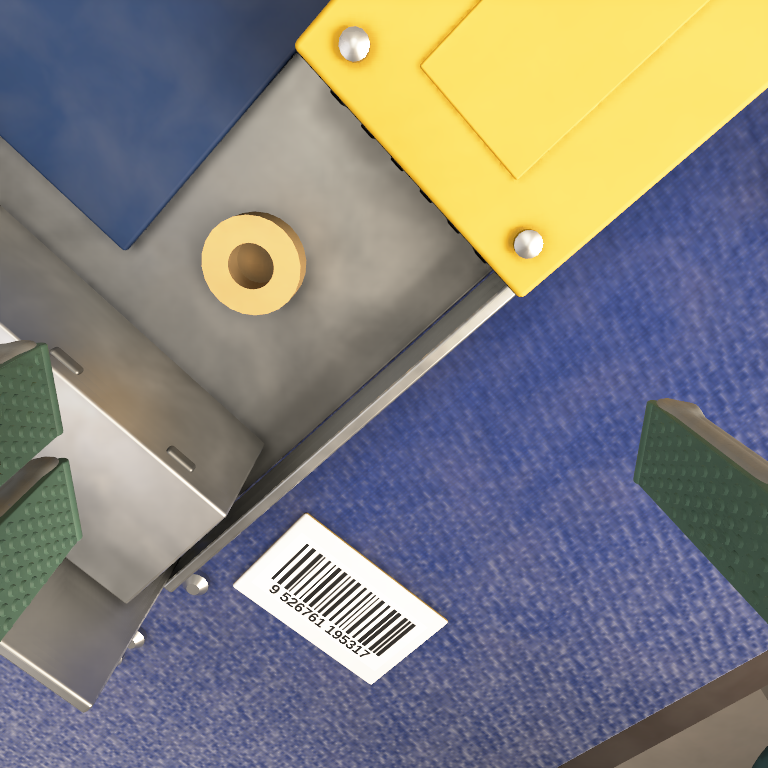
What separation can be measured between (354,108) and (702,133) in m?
0.14

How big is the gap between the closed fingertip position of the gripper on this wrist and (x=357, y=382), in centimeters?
20.5

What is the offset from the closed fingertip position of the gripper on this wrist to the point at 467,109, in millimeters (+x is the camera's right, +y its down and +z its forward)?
(40, -125, 64)

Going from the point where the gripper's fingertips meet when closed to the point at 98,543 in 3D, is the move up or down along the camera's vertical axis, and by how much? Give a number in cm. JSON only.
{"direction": "down", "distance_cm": 7.0}

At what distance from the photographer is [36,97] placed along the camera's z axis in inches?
12.66

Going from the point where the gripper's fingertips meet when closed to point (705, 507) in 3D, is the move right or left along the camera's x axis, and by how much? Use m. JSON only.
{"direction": "right", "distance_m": 0.084}

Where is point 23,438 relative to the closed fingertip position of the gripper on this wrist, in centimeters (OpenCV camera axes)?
(-8.2, -0.3, -2.5)

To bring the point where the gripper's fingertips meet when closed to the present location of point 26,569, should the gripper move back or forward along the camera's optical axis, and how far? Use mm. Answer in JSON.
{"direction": "back", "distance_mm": 24}

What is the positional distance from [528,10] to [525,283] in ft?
0.34

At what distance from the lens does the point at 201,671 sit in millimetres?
496

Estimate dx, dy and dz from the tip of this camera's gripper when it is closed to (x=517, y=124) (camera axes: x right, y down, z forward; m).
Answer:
(0.060, -0.120, 0.065)

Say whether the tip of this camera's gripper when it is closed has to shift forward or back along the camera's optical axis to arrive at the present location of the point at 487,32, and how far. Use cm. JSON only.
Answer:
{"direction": "forward", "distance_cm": 5.4}

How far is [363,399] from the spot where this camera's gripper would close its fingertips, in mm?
180

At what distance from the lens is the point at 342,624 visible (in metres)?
0.46

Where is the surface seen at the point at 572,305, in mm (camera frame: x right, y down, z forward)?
(114, -48, 368)

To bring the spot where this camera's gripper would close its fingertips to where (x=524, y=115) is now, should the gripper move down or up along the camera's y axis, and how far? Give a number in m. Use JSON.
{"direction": "up", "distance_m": 0.123}

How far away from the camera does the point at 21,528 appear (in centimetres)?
14.8

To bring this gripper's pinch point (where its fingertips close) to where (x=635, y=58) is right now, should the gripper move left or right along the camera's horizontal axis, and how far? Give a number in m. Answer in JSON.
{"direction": "right", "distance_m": 0.102}

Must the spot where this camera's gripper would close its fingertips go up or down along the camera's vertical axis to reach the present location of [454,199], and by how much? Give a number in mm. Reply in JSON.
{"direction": "up", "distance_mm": 94}

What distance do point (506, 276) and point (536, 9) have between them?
0.10 meters
